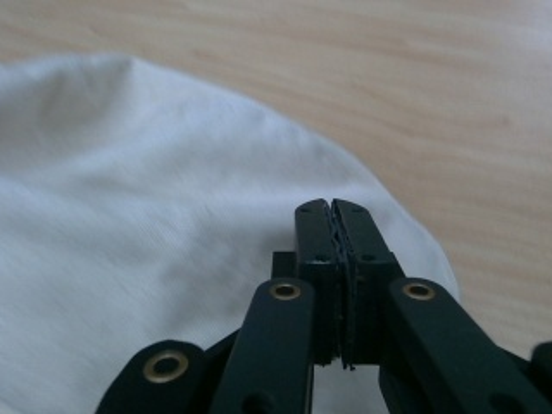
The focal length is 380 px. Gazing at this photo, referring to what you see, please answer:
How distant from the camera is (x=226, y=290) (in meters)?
0.16

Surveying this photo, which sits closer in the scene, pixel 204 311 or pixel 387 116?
pixel 204 311

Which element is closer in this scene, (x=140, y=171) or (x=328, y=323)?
(x=328, y=323)

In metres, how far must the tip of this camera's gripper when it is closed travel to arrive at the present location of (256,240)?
0.06

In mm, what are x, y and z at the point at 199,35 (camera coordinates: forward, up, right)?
(278, 126, -56)

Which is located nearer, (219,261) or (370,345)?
(370,345)

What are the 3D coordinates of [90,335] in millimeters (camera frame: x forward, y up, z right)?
(152, -51, -74)

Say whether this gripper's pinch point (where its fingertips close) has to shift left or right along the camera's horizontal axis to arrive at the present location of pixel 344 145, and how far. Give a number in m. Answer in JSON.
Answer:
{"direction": "right", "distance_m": 0.024}

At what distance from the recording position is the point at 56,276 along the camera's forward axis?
0.556ft

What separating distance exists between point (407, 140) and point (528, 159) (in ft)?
0.22

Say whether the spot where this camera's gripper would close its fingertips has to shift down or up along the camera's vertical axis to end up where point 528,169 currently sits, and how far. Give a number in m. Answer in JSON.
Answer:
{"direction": "up", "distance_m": 0.029}

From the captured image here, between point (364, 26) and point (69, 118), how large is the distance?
20.8 cm

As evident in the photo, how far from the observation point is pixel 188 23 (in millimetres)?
288

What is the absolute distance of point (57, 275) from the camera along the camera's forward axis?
0.17 meters

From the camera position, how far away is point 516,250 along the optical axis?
170mm

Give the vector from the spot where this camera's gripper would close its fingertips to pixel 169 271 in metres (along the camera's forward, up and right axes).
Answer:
(0.054, -0.020, -0.061)

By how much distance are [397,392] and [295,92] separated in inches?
7.92

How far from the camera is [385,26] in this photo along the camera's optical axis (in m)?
0.27

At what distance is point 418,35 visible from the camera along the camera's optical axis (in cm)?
26.4

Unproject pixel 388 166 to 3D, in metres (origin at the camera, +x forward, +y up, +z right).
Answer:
(0.201, 0.022, 0.062)

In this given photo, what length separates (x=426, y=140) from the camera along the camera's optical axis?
0.688ft

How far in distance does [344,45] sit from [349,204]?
0.18m

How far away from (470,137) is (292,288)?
0.596 ft

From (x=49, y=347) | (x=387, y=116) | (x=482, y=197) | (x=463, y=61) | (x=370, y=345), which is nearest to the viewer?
(x=370, y=345)

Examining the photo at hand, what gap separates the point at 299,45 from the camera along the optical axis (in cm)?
26.5

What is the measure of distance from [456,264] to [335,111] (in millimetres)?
113

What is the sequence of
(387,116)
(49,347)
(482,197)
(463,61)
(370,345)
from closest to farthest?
1. (370,345)
2. (49,347)
3. (482,197)
4. (387,116)
5. (463,61)
